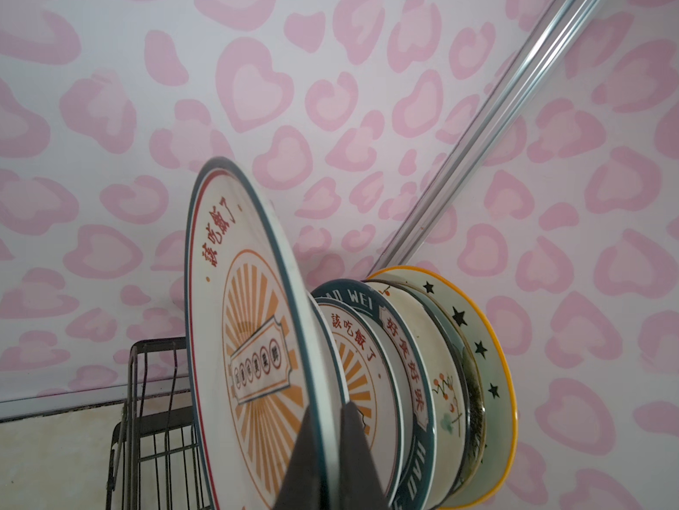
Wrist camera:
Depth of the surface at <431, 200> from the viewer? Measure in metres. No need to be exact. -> approximately 0.45 metres
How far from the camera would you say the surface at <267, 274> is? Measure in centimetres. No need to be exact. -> approximately 14 centimetres
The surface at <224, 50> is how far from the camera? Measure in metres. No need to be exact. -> approximately 0.25 metres
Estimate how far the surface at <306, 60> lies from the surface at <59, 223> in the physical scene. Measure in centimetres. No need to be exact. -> approximately 28 centimetres
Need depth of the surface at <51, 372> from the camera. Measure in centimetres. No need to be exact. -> approximately 38 centimetres
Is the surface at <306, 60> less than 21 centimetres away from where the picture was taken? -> no
